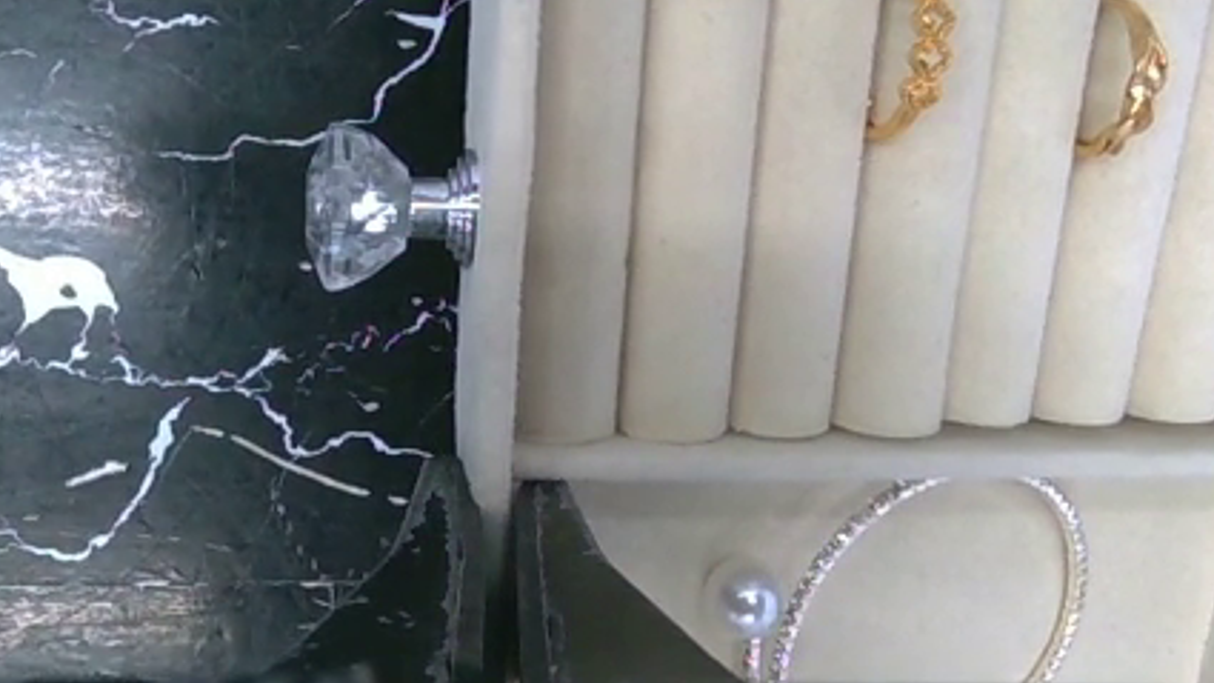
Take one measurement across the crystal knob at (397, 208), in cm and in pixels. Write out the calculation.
Actual size ~ 2.1 cm
Edge pixels: (307, 208), (478, 208)
Size in pixels = 478 - 307 = 171 px
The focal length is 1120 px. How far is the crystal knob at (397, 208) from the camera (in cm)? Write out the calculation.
Depth = focal length * actual size / size in pixels = 1120 * 2.1 / 171 = 13.8 cm
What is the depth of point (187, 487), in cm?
21.2
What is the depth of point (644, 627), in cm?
9.0
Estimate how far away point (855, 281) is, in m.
0.199
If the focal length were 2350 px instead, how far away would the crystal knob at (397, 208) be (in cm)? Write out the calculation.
Depth = focal length * actual size / size in pixels = 2350 * 2.1 / 171 = 28.9 cm
